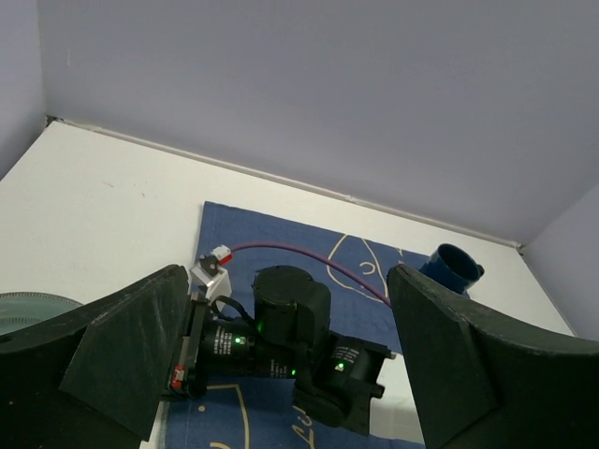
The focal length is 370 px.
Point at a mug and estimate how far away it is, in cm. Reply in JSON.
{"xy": [450, 267], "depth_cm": 68.1}
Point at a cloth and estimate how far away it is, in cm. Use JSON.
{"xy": [244, 413], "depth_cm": 40.6}
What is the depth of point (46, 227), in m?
0.479
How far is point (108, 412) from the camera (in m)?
0.090
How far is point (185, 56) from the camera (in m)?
0.612
